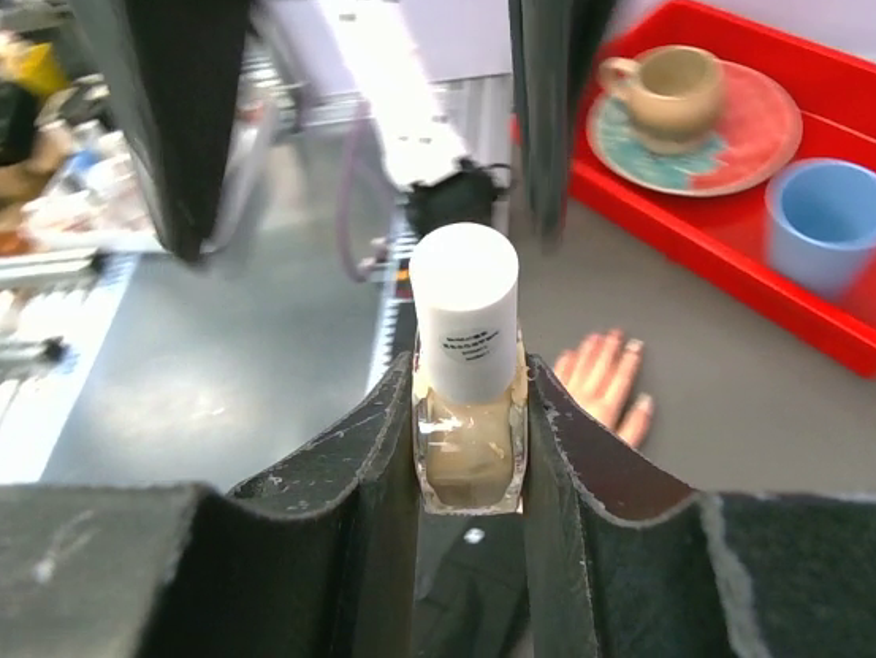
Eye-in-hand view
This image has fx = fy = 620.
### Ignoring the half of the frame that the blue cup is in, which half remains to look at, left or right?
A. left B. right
A

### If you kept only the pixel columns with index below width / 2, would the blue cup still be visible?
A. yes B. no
B

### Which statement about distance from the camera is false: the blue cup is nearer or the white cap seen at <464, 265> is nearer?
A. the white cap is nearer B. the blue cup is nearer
B

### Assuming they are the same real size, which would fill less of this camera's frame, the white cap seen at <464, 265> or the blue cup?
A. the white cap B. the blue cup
B

